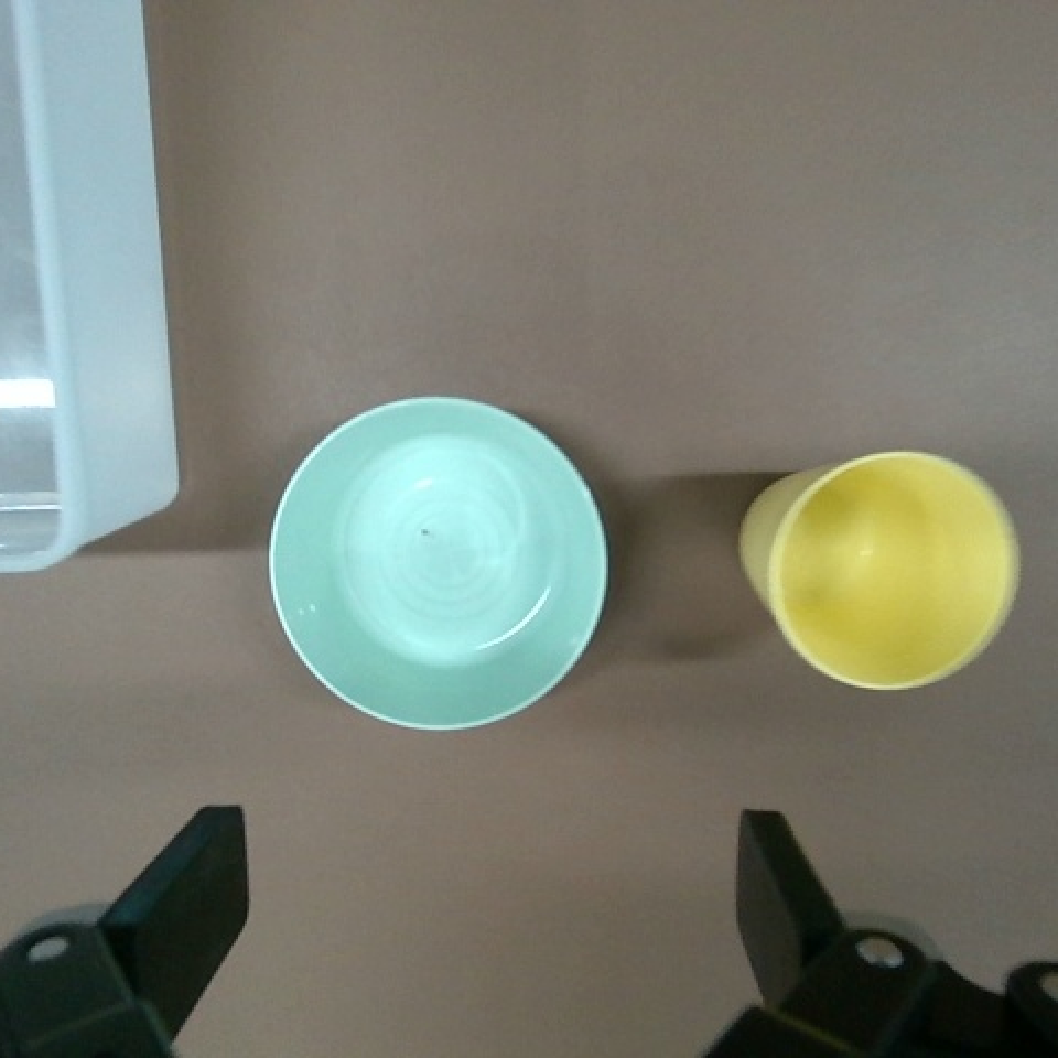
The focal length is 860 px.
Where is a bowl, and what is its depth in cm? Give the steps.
Position in the image: (437, 549)
Edge pixels: (320, 444), (557, 681)
Size in the image = √((557 - 320)² + (681 - 444)²) = 335 px
True size ≈ 12.1 cm
Depth = focal length · true size / size in the image = 860 · 12.1 / 335 = 31.1 cm
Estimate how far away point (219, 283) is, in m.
0.33
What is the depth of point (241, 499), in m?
0.34
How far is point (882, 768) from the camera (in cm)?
36.0
